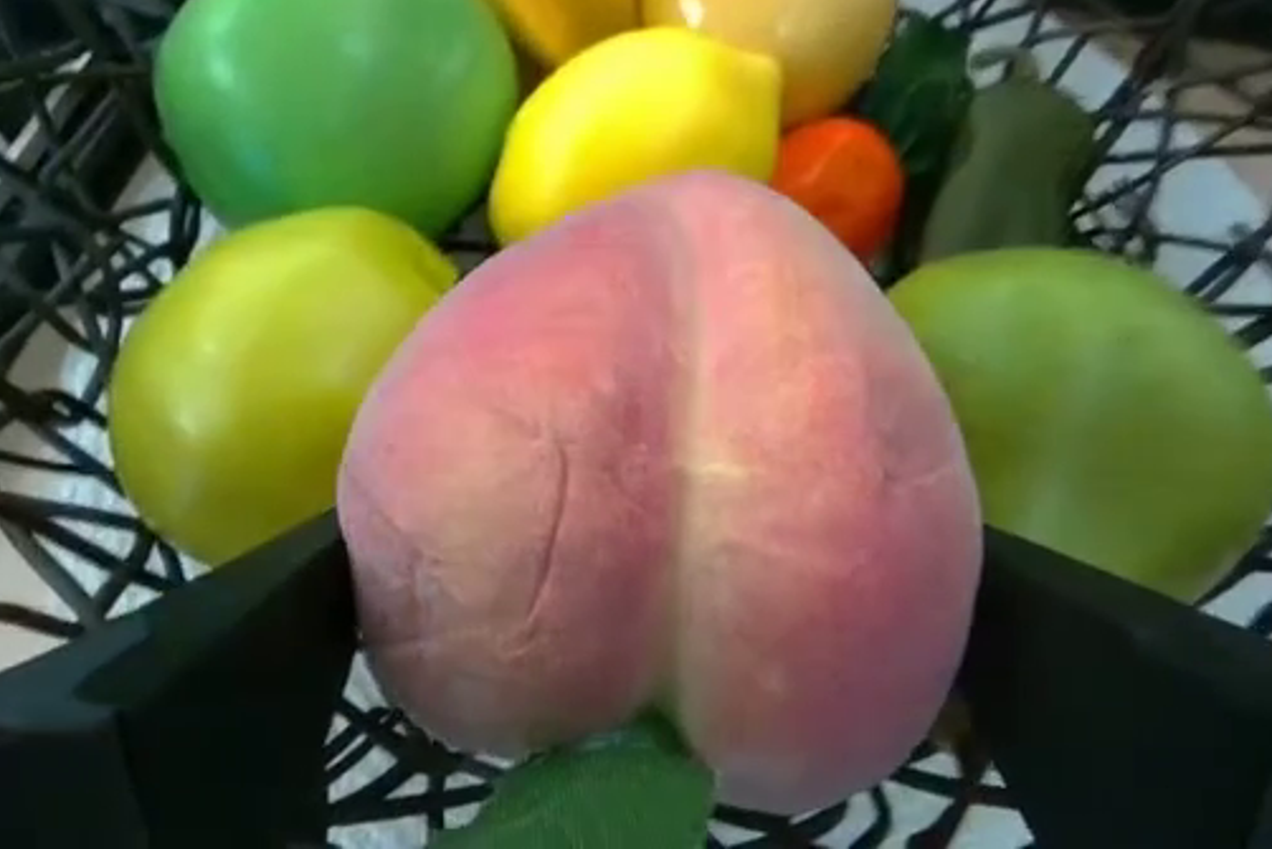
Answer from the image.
[request] If pixel size alone were used to judge real size, would that method overestimate or underestimate the pink peach relative to the lemon?
[reply] overestimate
[request] If a banner gradually covered the image from the top down, which of the lemon or the pink peach would be hidden first?
[reply] the lemon
[request] If the lemon and the pink peach swapped places, would the lemon look smaller to the camera afterward?
[reply] no
